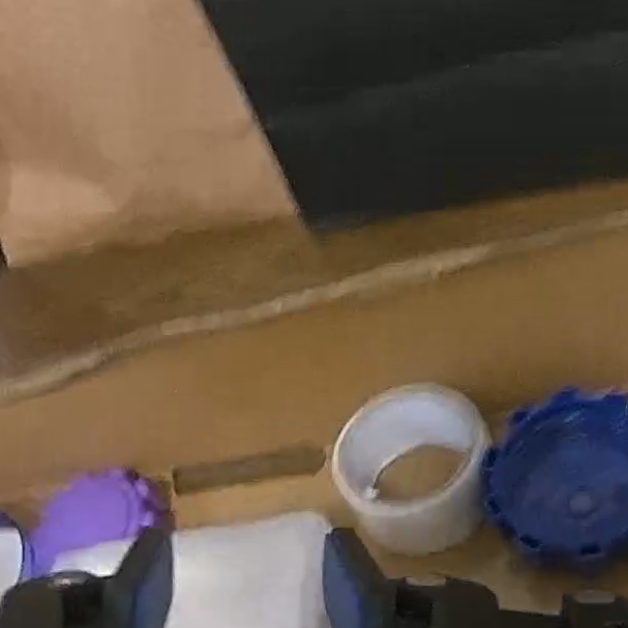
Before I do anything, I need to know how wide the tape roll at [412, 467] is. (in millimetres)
45 mm, roughly.
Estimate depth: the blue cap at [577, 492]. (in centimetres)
It's roughly 19.7 cm from the lens.
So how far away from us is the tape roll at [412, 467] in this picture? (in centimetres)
Estimated at 23.6 cm.
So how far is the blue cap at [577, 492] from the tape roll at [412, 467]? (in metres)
roughly 0.056 m
